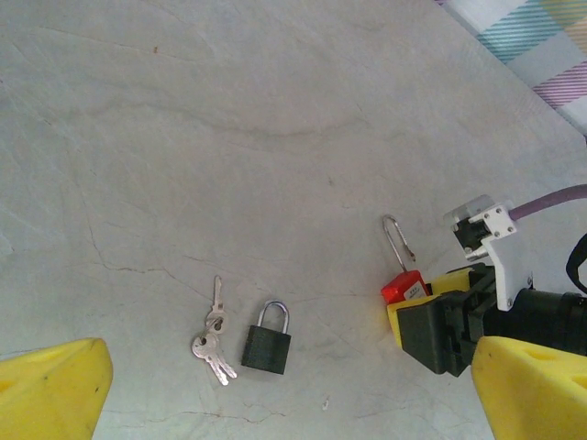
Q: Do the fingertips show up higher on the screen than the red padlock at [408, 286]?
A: No.
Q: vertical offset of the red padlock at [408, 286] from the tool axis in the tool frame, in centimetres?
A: For the arm to point straight at the red padlock at [408, 286], its up/down shift in the end effector's frame is 12.5 centimetres down.
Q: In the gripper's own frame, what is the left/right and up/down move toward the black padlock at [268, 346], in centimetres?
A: Move 1.5 centimetres to the left and 11.8 centimetres down.
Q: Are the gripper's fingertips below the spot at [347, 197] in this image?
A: Yes.
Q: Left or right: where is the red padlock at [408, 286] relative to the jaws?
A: Should be right.
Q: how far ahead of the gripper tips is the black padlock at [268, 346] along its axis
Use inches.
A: Roughly 4.8 inches ahead of the tips.
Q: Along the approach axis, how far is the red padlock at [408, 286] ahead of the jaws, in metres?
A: About 0.200 metres along the axis.
